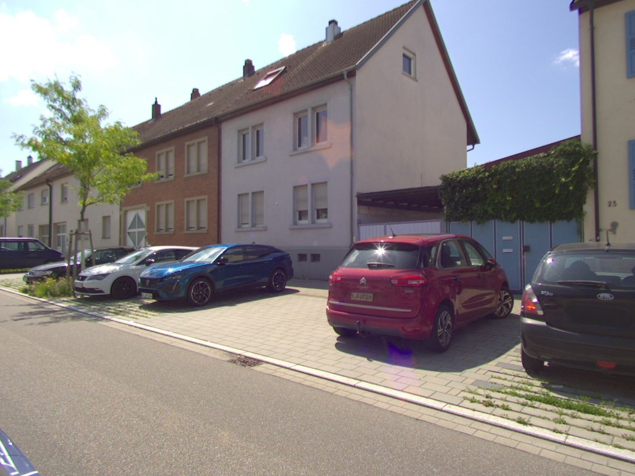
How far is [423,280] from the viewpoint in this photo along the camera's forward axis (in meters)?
5.25

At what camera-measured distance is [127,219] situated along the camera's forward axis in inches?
1037

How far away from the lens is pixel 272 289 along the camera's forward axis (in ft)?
39.0

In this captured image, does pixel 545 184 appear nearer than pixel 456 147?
Yes

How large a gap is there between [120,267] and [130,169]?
315cm

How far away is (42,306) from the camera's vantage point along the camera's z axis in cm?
1044

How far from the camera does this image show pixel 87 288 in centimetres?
1096

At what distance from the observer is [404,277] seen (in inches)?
214

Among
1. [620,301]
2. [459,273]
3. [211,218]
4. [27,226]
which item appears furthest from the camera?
[27,226]

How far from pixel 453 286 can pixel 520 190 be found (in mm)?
6500

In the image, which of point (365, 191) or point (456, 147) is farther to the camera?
point (456, 147)

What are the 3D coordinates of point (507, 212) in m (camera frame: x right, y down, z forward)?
(5.11, -0.68, 10.88)

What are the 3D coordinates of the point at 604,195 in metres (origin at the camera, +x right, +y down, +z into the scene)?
(6.76, -0.96, 9.53)

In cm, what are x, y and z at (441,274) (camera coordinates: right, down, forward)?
(169, 49, 555)

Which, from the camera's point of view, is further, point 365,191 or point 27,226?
point 27,226

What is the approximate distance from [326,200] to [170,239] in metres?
11.0

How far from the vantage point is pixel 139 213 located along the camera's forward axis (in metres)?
25.2

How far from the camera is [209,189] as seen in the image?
19945 mm

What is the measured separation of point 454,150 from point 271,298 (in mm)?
13135

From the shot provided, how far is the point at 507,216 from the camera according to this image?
35.7 ft

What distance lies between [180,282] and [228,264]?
1.49 metres

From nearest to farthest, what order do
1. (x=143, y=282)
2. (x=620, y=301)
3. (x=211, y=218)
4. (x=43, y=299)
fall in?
(x=620, y=301) → (x=143, y=282) → (x=43, y=299) → (x=211, y=218)

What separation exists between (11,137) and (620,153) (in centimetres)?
1516
